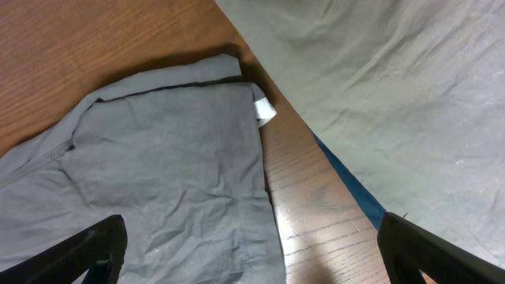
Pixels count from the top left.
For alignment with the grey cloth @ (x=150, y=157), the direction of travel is left.
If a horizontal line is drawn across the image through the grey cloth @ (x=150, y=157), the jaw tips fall below it.
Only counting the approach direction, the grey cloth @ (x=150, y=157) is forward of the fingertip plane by 22.4 centimetres.
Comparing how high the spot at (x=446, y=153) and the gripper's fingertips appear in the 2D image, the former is higher.
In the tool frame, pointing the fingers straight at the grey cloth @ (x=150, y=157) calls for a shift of 13.3 centimetres left and 8.8 centimetres down.
